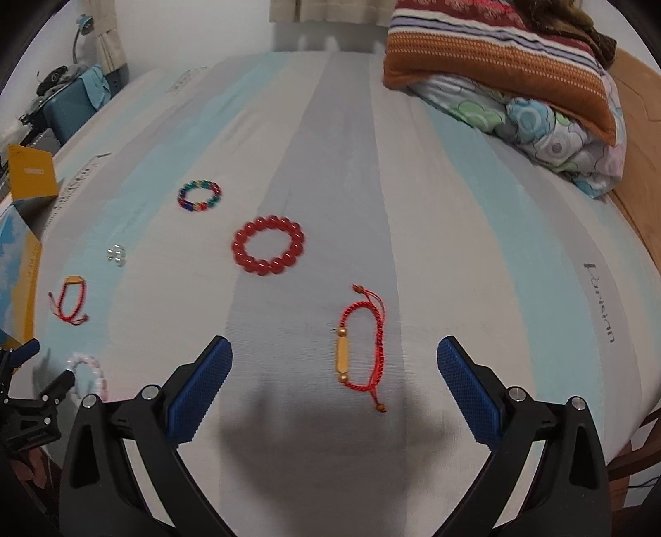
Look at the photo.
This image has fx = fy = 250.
the point at (438, 436)/the point at (277, 102) closer to camera:
the point at (438, 436)
the point at (376, 474) depth:
15 cm
the point at (456, 390) depth from viewpoint:
9 cm
the point at (453, 383) camera depth:
9 cm
the point at (284, 202) observed depth:
29 cm
distance from camera to the point at (448, 274):
25 cm
